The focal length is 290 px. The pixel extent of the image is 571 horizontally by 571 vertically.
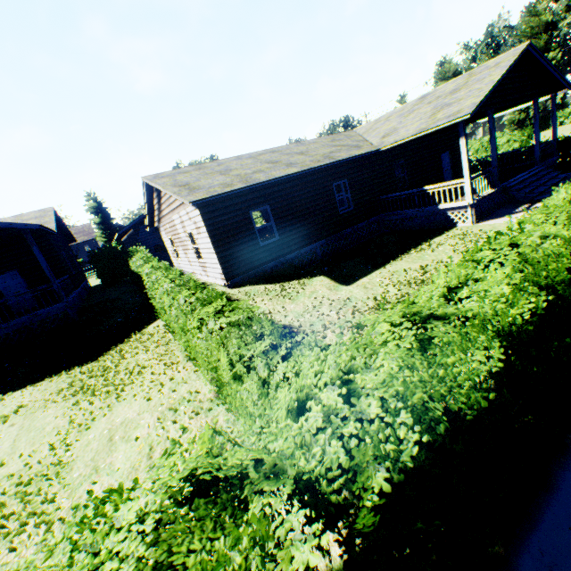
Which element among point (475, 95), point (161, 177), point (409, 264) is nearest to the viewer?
point (409, 264)

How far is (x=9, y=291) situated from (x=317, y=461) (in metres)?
20.8

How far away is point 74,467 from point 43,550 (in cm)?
459

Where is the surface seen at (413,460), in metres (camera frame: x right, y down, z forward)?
(0.96, 1.32, 2.14)

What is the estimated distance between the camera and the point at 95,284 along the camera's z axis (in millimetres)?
27172

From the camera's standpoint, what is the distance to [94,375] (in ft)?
28.1

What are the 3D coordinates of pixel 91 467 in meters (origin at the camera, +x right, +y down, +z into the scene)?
(-3.68, 3.46, 5.42)

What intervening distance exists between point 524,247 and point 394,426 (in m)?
3.87

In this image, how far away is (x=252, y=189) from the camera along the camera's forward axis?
12375 millimetres

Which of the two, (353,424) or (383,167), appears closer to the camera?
(353,424)

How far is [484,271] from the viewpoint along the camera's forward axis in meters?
3.98

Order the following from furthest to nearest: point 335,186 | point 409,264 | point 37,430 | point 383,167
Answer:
point 335,186 → point 383,167 → point 409,264 → point 37,430

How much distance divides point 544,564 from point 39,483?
7.48m

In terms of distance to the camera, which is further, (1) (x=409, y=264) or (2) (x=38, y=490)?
(1) (x=409, y=264)

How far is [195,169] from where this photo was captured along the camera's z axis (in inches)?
580

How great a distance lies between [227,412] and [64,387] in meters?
5.74

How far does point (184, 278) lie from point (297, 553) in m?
8.81

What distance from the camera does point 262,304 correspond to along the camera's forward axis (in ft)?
34.1

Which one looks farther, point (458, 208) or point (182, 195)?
point (458, 208)

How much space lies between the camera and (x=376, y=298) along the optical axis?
28.0 feet

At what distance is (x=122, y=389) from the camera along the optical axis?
753cm

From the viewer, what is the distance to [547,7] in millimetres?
63812

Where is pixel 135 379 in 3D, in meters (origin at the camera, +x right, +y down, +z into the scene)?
(-4.17, 2.61, 7.92)
